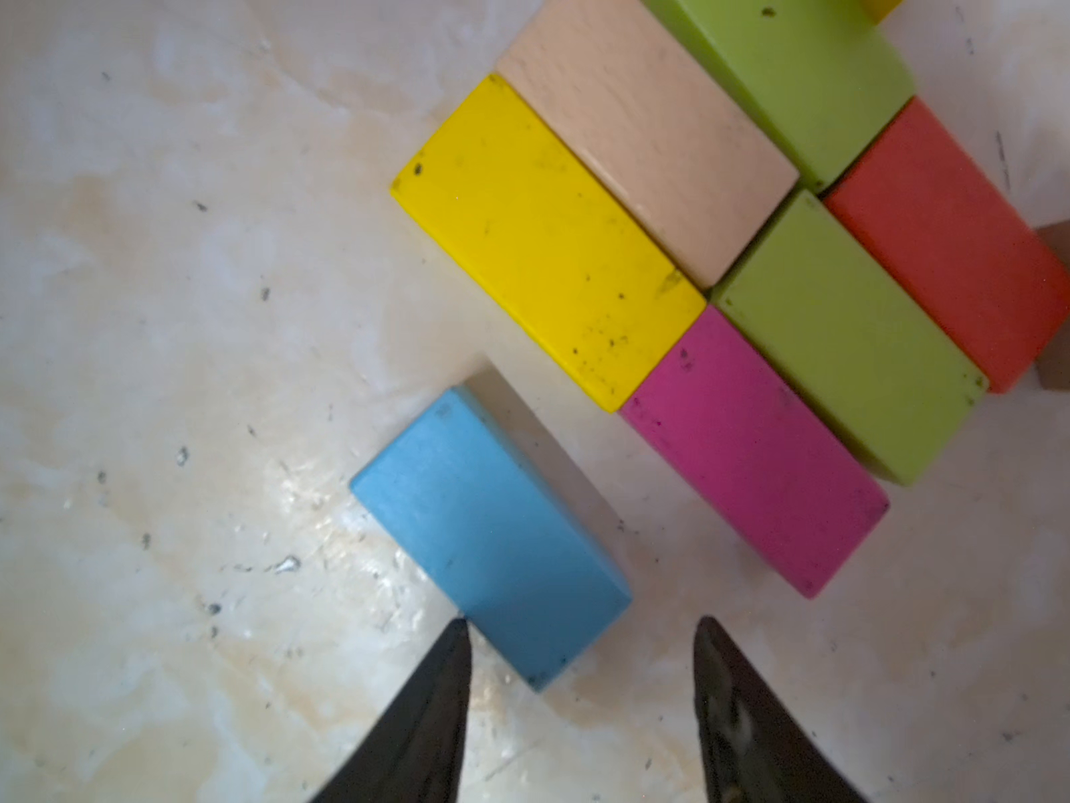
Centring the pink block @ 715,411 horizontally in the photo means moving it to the left.
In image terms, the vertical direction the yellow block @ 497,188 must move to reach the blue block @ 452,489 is down.
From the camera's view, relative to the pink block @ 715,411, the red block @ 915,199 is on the right.
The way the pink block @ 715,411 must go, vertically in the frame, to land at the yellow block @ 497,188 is up.
